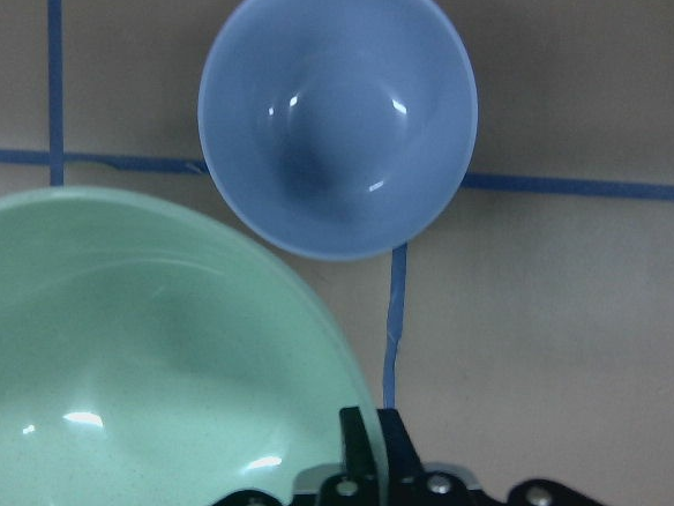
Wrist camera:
Find the depth of the surface at 431,101. -> 31.8 cm.
Find which of the surface at 541,449 and the surface at 384,497 lies farther from the camera. -> The surface at 541,449.
I want to know how far the surface at 398,65 is from the camera. -> 32.2 cm.
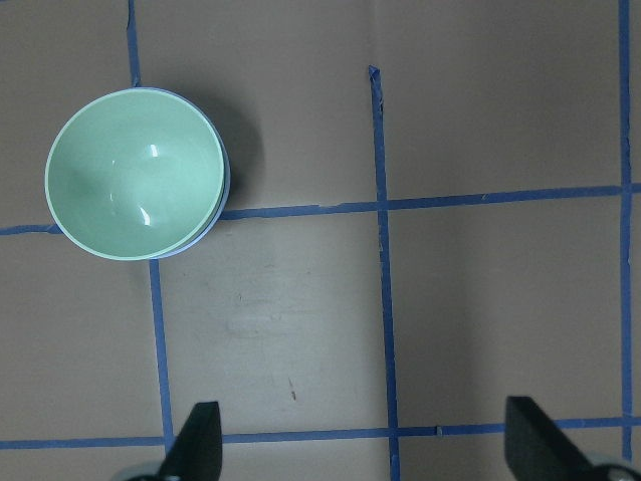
Find the depth of the surface at 147,63. -> 47.4 cm.
I want to know how far the surface at 555,21 is from the camera. -> 45.0 cm.
